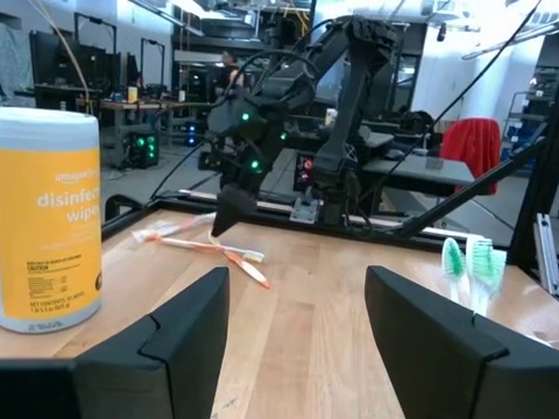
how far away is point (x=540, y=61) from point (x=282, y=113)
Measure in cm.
577.5

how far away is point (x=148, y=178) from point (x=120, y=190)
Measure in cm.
60.2

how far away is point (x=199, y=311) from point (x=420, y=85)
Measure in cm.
575.2

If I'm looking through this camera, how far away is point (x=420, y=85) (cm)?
521.9

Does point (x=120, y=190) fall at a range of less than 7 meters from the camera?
Yes.

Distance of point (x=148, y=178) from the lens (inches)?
173.7

